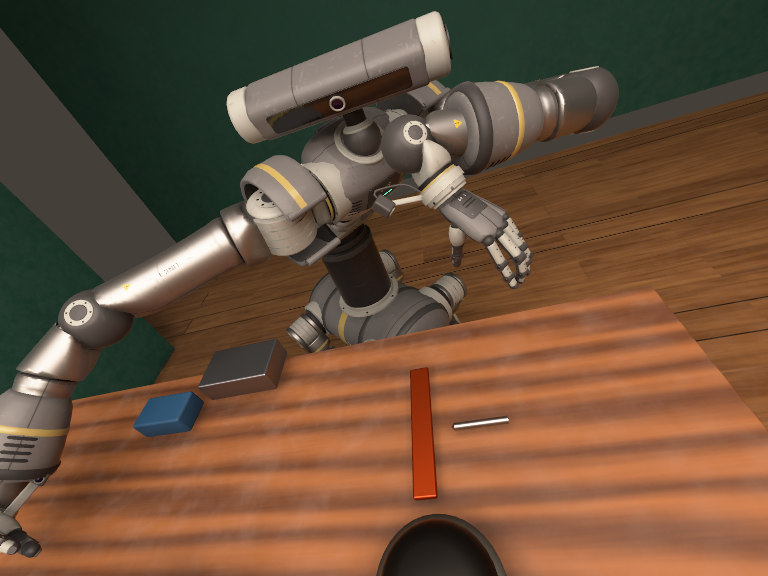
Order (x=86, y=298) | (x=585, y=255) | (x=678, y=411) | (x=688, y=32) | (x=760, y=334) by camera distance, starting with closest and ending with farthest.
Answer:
(x=678, y=411) < (x=86, y=298) < (x=760, y=334) < (x=585, y=255) < (x=688, y=32)

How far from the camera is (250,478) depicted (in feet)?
1.775

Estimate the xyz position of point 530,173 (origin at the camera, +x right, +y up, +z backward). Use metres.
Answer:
(1.012, 0.791, -2.549)

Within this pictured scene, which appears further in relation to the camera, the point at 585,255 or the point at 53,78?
the point at 53,78

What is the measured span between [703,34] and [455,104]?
10.296 feet

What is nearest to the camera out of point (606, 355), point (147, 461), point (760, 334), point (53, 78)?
point (606, 355)

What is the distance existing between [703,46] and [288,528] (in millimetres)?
3577

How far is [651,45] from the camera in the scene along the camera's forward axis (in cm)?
247.5

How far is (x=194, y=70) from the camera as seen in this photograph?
2664 mm

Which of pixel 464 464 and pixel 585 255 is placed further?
pixel 585 255

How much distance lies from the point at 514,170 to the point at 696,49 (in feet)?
4.592

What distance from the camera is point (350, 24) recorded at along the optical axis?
96.72 inches

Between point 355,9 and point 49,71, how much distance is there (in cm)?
229.3

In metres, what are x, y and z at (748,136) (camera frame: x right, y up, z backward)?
(2.058, 0.855, -2.084)

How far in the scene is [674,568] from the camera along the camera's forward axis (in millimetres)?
334

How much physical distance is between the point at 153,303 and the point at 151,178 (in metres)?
3.260

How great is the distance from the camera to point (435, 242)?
7.542 feet

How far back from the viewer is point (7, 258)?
1602 mm

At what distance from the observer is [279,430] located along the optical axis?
0.588 metres

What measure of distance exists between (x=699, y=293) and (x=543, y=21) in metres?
2.016

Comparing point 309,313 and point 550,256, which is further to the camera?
point 550,256

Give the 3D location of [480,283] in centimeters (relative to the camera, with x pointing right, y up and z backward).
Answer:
(49.6, 2.3, -189.6)

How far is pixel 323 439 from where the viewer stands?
550mm
